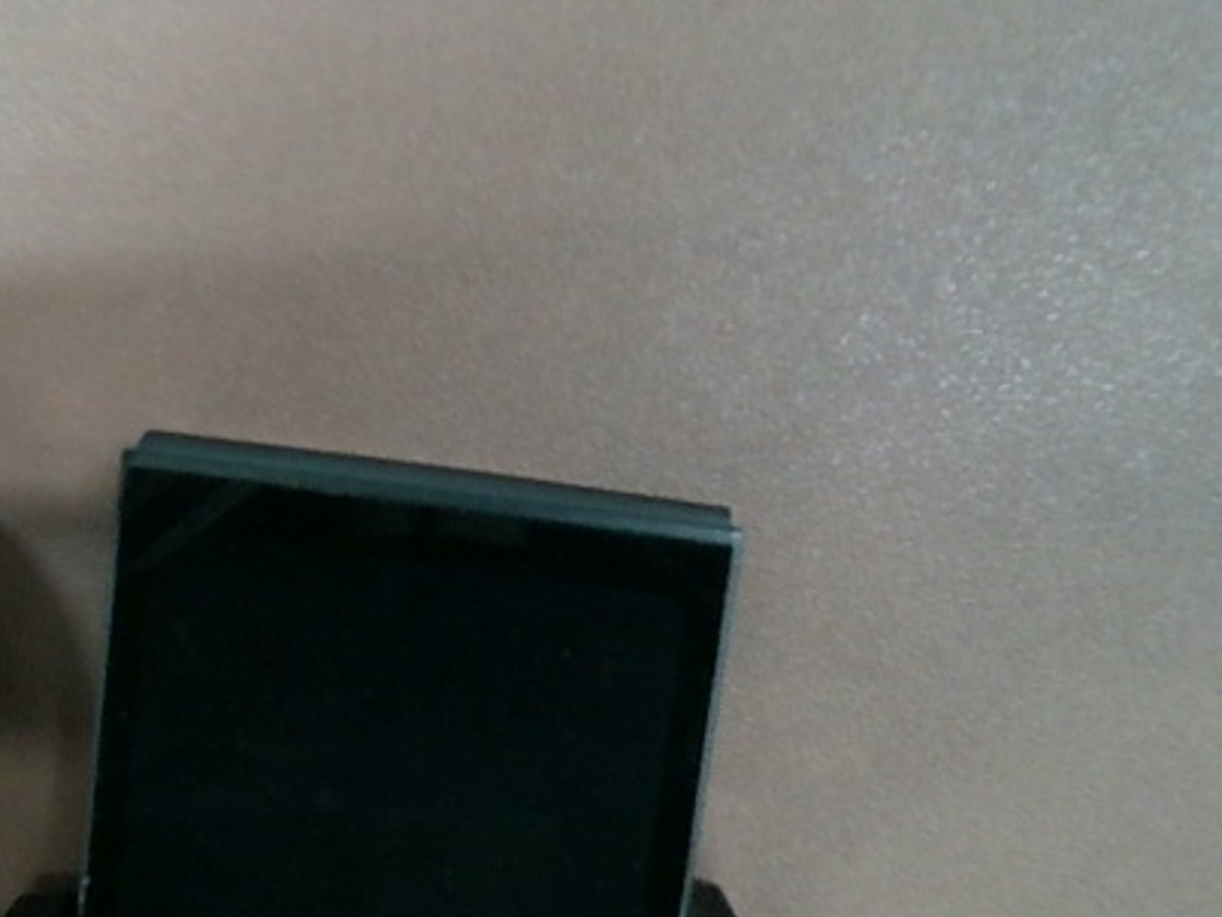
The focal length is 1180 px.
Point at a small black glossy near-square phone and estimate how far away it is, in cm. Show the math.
Location: (403, 721)
Edge pixels: (98, 775), (688, 860)
Apparent size = sqrt((688 - 98)^2 + (860 - 775)^2) = 596 px
Physical size ≈ 6.8 cm
Depth = focal length * physical size / apparent size = 1180 * 6.8 / 596 = 13.5 cm
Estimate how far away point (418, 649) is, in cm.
13.0
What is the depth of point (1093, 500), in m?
0.140
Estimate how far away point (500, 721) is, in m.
0.130
